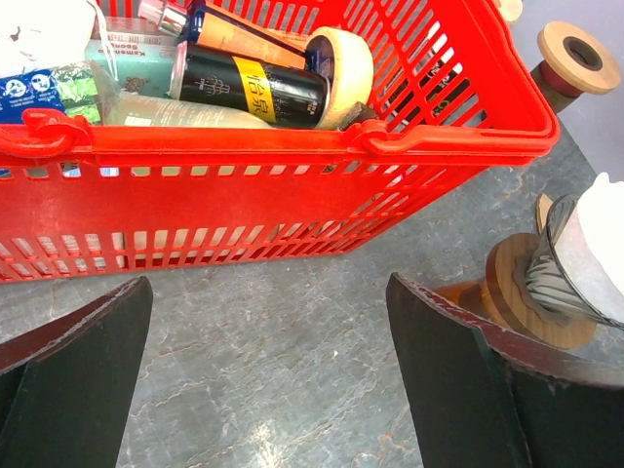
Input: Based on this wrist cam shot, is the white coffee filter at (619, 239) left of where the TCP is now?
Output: No.
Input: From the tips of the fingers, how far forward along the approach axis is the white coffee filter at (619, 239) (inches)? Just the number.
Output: 3.6
